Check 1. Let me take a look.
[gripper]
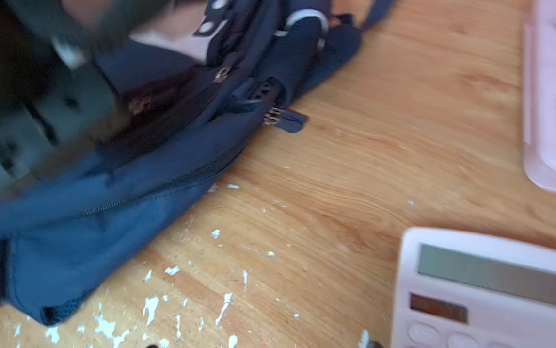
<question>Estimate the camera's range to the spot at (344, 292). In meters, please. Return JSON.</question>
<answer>{"value_m": 0.245}</answer>
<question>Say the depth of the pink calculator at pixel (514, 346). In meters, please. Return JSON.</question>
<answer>{"value_m": 0.196}</answer>
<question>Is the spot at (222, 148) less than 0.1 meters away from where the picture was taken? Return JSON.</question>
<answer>{"value": false}</answer>
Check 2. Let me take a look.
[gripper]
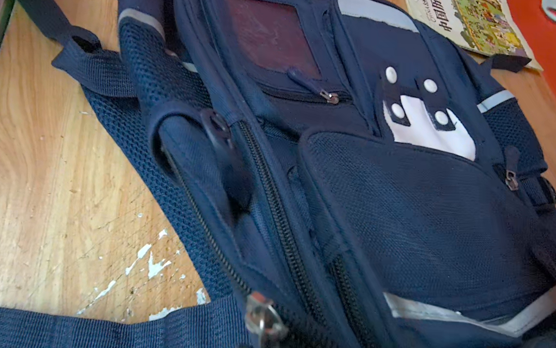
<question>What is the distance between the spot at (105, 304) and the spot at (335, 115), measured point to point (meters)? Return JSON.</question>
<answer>{"value_m": 0.208}</answer>
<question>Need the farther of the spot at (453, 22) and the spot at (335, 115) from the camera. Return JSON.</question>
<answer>{"value": "spot at (453, 22)"}</answer>
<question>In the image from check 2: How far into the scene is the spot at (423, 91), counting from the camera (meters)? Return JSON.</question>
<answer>{"value_m": 0.329}</answer>
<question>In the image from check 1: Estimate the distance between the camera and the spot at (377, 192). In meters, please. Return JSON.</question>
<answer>{"value_m": 0.280}</answer>
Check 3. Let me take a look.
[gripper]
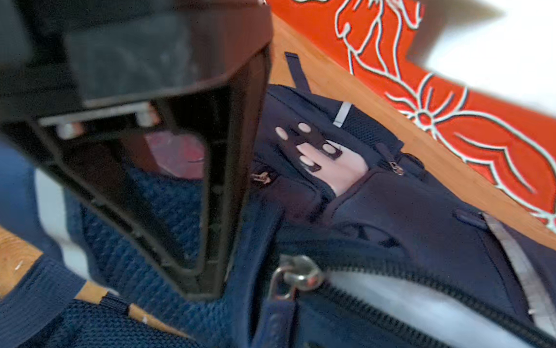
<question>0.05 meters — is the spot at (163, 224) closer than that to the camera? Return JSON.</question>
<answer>{"value": false}</answer>
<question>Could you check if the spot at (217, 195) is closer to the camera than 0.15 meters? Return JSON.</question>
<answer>{"value": true}</answer>
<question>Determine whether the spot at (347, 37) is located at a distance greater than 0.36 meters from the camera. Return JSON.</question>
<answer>{"value": true}</answer>
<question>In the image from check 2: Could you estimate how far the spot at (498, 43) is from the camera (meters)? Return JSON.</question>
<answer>{"value_m": 0.529}</answer>
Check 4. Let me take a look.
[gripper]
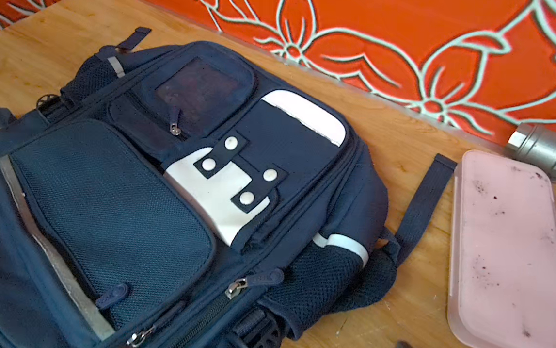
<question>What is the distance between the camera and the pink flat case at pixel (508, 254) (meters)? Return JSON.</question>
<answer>{"value_m": 0.310}</answer>
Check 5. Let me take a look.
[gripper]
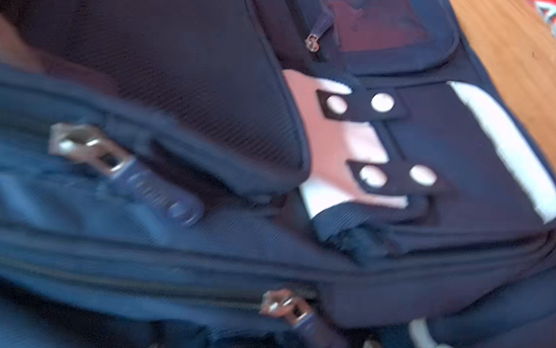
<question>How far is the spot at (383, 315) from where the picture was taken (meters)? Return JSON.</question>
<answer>{"value_m": 0.151}</answer>
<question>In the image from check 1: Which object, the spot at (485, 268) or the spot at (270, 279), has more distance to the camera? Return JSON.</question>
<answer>{"value": "spot at (270, 279)"}</answer>
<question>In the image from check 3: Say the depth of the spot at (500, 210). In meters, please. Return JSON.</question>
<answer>{"value_m": 0.450}</answer>
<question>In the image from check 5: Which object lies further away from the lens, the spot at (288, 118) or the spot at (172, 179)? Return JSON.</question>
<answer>{"value": "spot at (288, 118)"}</answer>
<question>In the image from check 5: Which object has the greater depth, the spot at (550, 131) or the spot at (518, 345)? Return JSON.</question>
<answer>{"value": "spot at (550, 131)"}</answer>
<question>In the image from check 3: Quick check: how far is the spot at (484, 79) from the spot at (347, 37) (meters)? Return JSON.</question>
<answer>{"value_m": 0.608}</answer>
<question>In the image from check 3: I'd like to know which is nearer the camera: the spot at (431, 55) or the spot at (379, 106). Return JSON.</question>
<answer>{"value": "spot at (431, 55)"}</answer>
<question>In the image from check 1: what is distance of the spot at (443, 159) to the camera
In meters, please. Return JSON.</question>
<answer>{"value_m": 0.289}</answer>
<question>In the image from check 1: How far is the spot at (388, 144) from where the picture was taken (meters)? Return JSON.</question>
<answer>{"value_m": 0.301}</answer>
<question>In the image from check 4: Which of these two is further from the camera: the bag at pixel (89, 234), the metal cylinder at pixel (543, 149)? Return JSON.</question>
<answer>{"value": "metal cylinder"}</answer>
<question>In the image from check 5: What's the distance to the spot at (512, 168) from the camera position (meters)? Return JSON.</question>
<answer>{"value_m": 0.222}</answer>
